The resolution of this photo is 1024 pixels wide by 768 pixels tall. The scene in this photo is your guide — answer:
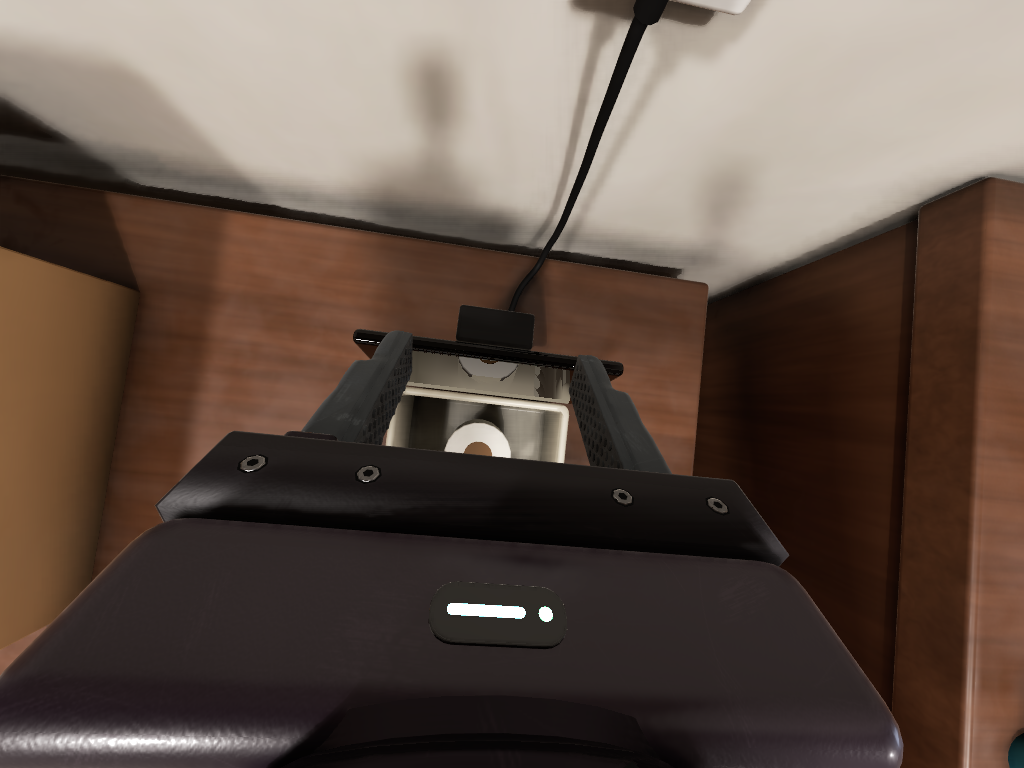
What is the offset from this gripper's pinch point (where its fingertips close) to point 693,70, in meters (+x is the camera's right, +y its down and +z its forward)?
(0.103, -0.155, 0.025)

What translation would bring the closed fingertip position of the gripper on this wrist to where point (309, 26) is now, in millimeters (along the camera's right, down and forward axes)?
(-98, -177, 25)

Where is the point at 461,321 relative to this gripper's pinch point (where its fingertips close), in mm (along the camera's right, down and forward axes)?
(-18, -22, 21)

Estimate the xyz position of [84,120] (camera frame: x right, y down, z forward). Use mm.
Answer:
(-337, -208, 284)

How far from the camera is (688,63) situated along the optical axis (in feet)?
0.607

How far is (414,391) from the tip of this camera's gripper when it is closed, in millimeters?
133

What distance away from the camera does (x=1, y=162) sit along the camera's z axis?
14.32 inches

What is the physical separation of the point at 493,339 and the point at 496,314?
14mm

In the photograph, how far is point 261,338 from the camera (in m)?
0.338

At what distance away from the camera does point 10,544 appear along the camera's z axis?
10.04 inches

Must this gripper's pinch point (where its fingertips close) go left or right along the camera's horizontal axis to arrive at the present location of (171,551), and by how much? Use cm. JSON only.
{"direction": "left", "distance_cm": 4.0}

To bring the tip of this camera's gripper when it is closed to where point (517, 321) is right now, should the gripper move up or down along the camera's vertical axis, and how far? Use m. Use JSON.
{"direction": "up", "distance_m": 0.023}

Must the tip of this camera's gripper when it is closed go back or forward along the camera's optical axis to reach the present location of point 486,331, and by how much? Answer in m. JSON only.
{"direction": "forward", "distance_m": 0.021}

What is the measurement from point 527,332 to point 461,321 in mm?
34

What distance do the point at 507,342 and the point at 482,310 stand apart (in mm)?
21

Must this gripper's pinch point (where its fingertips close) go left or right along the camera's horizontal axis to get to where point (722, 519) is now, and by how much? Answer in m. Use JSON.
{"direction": "right", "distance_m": 0.050}

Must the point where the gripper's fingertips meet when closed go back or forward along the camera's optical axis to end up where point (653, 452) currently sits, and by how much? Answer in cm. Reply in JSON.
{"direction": "back", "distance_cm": 5.6}

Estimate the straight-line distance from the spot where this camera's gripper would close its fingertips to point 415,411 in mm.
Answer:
202

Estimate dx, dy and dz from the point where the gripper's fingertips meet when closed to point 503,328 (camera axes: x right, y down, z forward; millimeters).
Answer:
(4, -19, 23)

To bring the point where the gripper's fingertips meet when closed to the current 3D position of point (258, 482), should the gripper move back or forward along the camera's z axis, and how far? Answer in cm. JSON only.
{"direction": "back", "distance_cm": 10.0}
